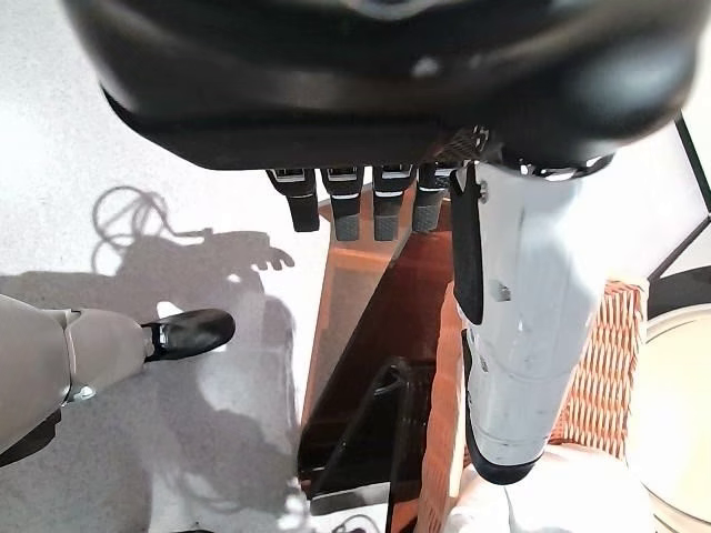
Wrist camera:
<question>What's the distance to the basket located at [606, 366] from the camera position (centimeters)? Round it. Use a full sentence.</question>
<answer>The z-distance from the camera to the basket located at [606, 366] is 37 centimeters.</answer>
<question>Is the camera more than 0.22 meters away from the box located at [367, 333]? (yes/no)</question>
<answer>yes</answer>
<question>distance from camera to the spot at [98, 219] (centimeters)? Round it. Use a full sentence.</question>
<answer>The distance between the lens and the spot at [98, 219] is 51 centimeters.</answer>
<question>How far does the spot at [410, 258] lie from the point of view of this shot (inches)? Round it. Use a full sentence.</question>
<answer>The depth of the spot at [410, 258] is 14 inches.</answer>
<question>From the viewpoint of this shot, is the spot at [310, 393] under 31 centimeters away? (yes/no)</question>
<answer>no</answer>
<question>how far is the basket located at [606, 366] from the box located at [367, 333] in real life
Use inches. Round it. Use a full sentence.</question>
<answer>The actual distance between the box located at [367, 333] and the basket located at [606, 366] is close to 10 inches.</answer>
